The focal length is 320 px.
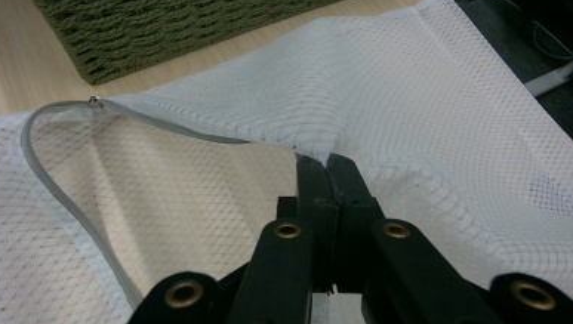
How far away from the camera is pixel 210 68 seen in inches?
11.50

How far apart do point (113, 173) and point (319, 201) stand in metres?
0.214

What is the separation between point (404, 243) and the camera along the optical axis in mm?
68

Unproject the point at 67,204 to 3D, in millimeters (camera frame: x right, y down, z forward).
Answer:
(-156, 31, 232)

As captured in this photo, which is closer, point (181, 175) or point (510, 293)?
point (510, 293)

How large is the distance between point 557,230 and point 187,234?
0.949ft

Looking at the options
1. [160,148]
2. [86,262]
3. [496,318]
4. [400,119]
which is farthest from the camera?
[400,119]

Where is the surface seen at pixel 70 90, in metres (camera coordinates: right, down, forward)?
(-0.182, -0.060, 0.272)

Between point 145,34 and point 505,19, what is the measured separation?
173.7 centimetres

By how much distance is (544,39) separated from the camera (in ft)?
4.717

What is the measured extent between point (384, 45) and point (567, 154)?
0.208 metres

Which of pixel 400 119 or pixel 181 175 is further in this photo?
pixel 400 119

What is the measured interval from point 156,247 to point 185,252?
0.020 metres

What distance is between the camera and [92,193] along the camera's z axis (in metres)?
0.237

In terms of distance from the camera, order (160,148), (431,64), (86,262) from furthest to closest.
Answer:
1. (431,64)
2. (160,148)
3. (86,262)

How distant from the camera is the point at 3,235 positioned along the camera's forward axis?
0.219 m

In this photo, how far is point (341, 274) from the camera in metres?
0.083

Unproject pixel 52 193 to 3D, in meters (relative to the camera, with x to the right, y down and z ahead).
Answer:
(-0.168, 0.022, 0.234)

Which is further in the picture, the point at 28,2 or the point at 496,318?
the point at 28,2

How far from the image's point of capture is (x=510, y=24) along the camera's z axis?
1445mm

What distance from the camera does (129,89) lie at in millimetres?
280

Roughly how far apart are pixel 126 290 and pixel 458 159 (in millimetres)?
288

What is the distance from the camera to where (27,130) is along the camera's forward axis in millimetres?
233
